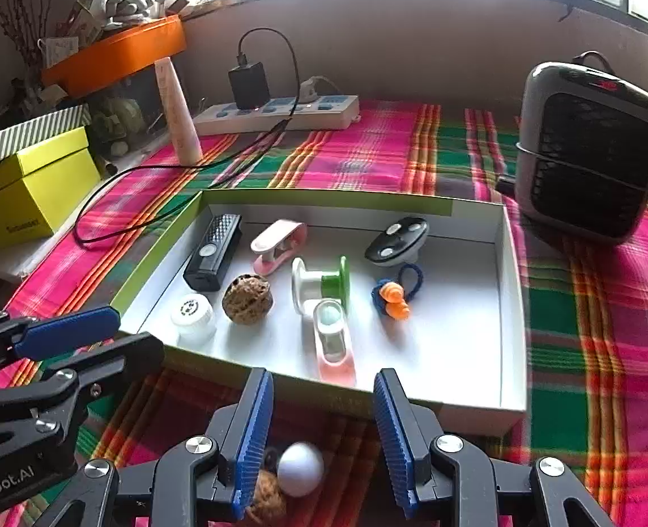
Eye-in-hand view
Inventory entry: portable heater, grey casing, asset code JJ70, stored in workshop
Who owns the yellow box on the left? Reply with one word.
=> Unknown
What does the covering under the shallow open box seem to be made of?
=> Woven fabric
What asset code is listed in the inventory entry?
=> JJ70
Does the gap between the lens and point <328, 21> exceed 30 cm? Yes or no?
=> yes
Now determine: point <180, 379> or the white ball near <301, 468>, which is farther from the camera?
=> point <180, 379>
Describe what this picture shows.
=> Black robot grippers with blue pads reach toward a shallow white box holding small items such as a walnut, a remote and pink clips, on a table with a colourful plaid cloth.
